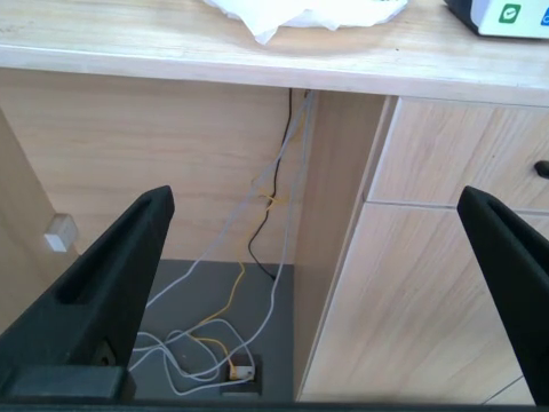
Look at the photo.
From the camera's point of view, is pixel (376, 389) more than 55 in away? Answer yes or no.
No
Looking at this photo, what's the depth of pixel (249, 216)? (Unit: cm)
113.3 cm
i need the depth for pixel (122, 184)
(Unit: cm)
107.3 cm
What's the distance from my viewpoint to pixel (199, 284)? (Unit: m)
1.228 m
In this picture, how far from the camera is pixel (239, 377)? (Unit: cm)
105.5 cm
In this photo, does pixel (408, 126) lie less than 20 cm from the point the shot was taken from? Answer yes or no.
No
